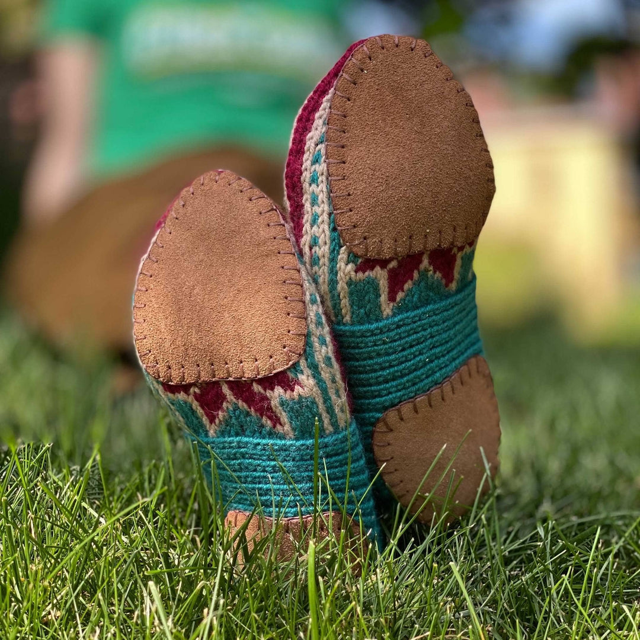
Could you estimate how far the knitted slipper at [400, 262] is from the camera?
Estimated at 571mm.
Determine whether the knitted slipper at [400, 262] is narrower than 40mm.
no
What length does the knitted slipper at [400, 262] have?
235mm or so.
